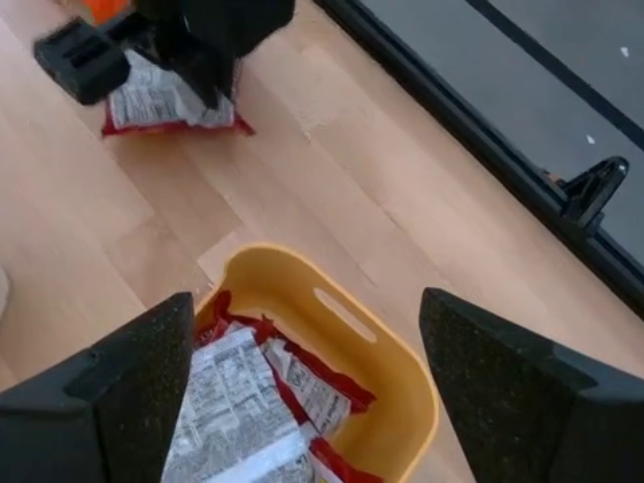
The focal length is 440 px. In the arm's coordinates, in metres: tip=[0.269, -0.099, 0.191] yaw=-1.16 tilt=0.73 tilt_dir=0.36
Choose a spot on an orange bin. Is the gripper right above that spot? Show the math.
Orange bin: at (277, 286)
Where the gripper would land: (272, 367)
Gap right in the image ~ 0.004 m
Gap up in the image ~ 0.052 m
Image right, in the arm's axes = (cos(yaw), sin(yaw)) = (cos(-1.16), sin(-1.16)) = (0.399, -0.917)
Image up, in the arm's axes = (-sin(yaw), cos(yaw)) = (0.917, 0.399)
Move = gap right * image right + gap up * image up = 0.004 * (0.399, -0.917) + 0.052 * (0.917, 0.399) = (0.049, 0.017) m
Goal = tip + move = (0.269, -0.099) + (0.049, 0.017) = (0.318, -0.082) m
Length of the move = sqrt(0.049**2 + 0.017**2) = 0.052 m
Lined up (within 0.02 m)? 0.052 >= 0.02, so no
